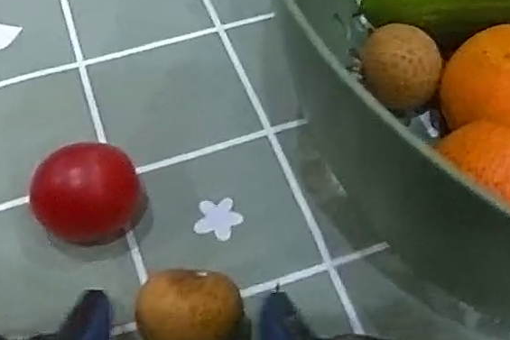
1. In relation to the red cherry tomato at (83, 192), is the small brown longan at (190, 314) right or left in the image?
right
2. As the frame is displayed, does the small brown longan at (190, 314) sit down or up from the red cherry tomato at (83, 192)?
down
3. Is the measured width of the red cherry tomato at (83, 192) above 1 cm? Return a boolean.
true
